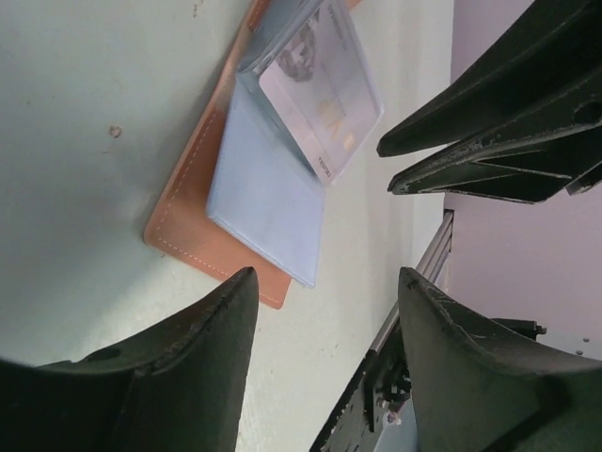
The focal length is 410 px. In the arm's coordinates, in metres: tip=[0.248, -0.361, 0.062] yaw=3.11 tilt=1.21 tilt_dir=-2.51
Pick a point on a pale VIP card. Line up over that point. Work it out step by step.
Pale VIP card: pixel (316, 87)
Going straight down, the gripper lands at: (215, 256)
Gap right in the picture ≈ 0.054 m
Gap up in the picture ≈ 0.071 m
Picture right, in the arm's axes = (cos(yaw), sin(yaw)) = (cos(3.11), sin(3.11)) = (-1.000, 0.032)
Picture up, in the arm's axes = (-sin(yaw), cos(yaw)) = (-0.032, -1.000)
Move = gap right * picture right + gap up * picture up = 0.054 * (-1.000, 0.032) + 0.071 * (-0.032, -1.000) = (-0.056, -0.069) m
Target = tip + move = (0.248, -0.361) + (-0.056, -0.069) = (0.192, -0.430) m
Length of the move = sqrt((-0.056)^2 + (-0.069)^2) = 0.089 m
Lined up already (within 0.02 m)? 0.089 >= 0.02, so no
